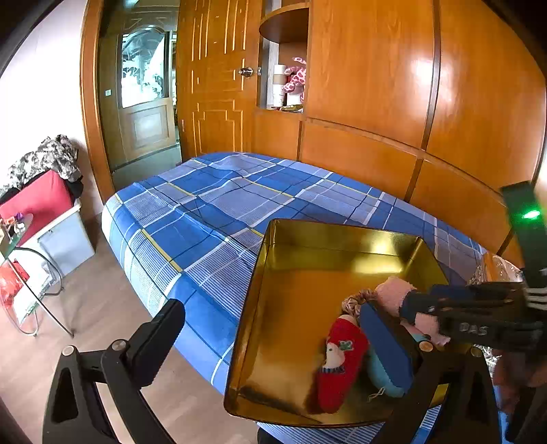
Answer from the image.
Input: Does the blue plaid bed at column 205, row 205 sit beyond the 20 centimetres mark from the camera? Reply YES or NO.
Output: YES.
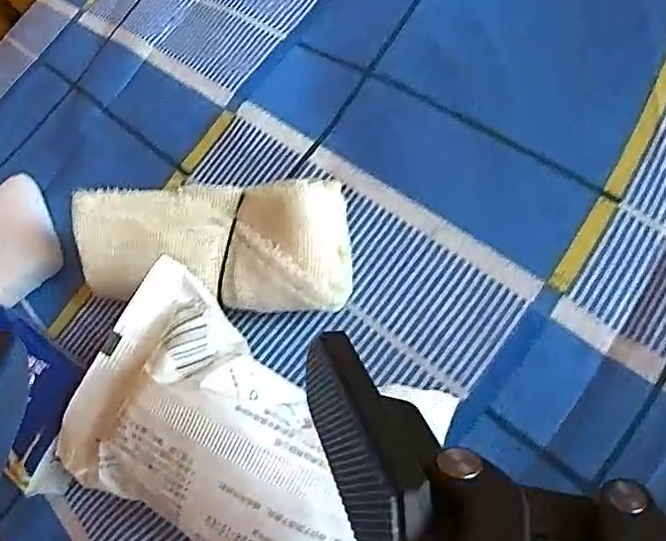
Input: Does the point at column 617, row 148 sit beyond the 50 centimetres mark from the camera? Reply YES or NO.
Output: NO.
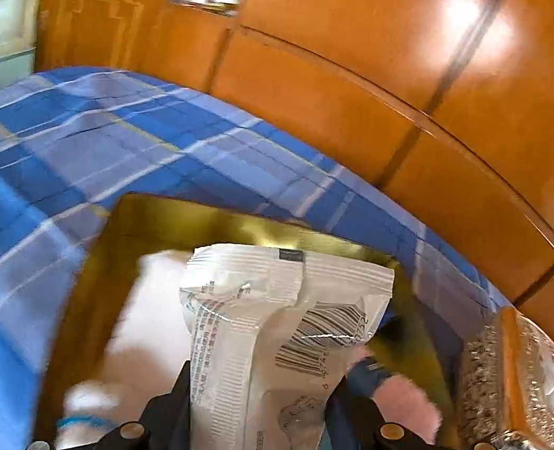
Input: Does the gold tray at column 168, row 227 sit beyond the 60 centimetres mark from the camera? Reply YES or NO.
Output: NO.
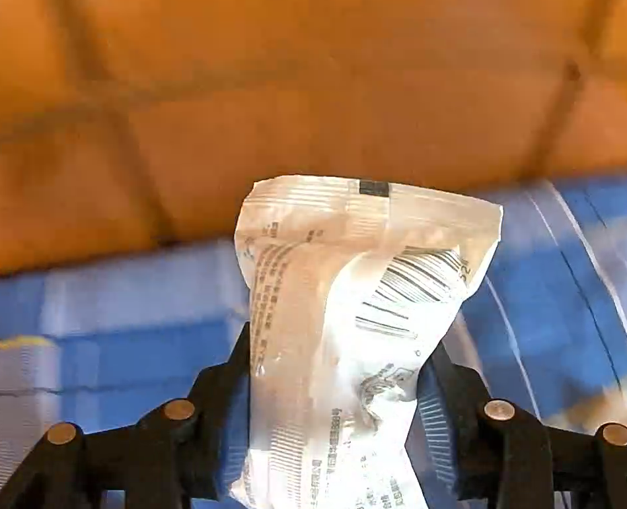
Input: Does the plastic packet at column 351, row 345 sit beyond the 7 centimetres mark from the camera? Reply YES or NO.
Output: YES.
